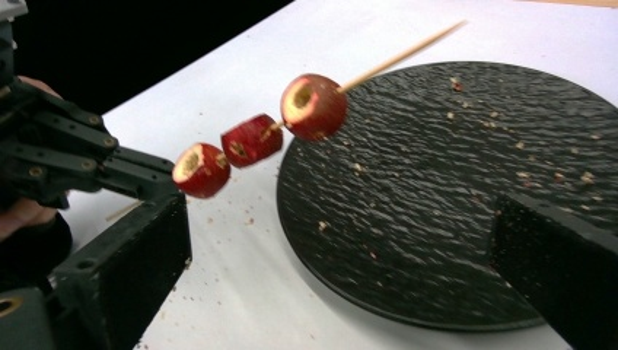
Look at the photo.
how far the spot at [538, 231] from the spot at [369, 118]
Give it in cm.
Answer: 19.0 cm.
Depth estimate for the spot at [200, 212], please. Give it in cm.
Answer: 26.2 cm.
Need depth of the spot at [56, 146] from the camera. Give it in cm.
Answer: 19.3 cm.
